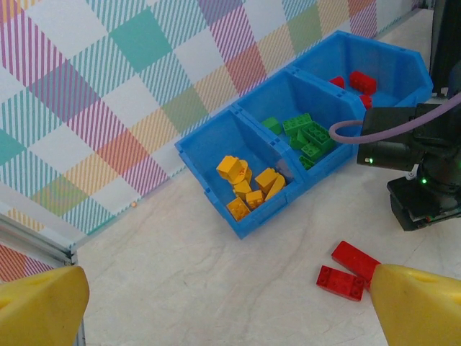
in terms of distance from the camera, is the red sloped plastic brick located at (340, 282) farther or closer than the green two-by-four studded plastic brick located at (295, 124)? Closer.
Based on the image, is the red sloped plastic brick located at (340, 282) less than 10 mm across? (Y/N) N.
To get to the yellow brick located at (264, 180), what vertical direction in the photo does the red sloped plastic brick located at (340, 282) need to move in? Up.
